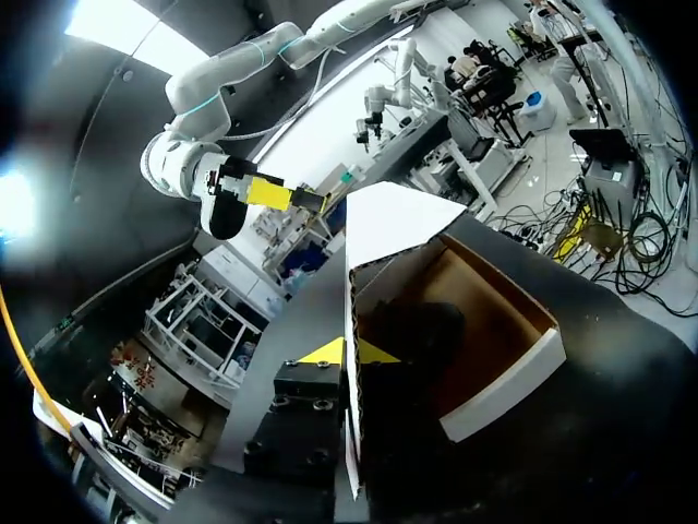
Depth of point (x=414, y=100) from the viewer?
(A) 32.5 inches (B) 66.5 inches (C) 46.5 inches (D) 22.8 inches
(B) 66.5 inches
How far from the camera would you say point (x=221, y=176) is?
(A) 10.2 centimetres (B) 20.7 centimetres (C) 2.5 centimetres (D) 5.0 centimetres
(B) 20.7 centimetres
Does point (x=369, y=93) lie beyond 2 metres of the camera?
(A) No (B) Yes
(A) No
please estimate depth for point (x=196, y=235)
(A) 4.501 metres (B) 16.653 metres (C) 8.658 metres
(A) 4.501 metres
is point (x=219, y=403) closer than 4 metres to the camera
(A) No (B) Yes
(B) Yes
